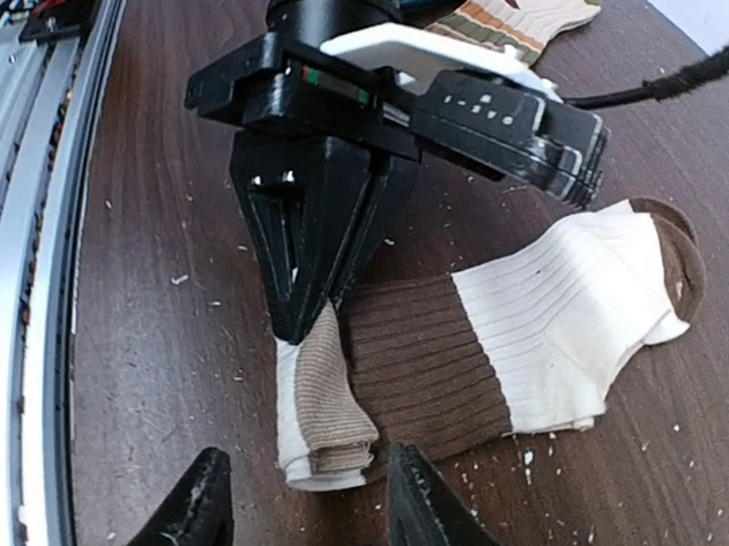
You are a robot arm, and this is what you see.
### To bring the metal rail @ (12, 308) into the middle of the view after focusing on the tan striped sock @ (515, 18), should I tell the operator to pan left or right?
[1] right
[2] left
2

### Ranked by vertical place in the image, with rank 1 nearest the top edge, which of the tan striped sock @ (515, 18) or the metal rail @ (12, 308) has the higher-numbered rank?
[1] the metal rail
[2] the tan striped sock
1

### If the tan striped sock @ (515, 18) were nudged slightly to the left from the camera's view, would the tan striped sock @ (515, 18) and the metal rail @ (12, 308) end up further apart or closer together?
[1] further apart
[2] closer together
2

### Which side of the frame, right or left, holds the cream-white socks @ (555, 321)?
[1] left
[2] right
2

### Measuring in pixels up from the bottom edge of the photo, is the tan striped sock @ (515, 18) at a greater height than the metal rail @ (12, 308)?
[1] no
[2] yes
2

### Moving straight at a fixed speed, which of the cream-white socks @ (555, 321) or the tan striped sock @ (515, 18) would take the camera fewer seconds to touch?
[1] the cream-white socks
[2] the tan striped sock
1

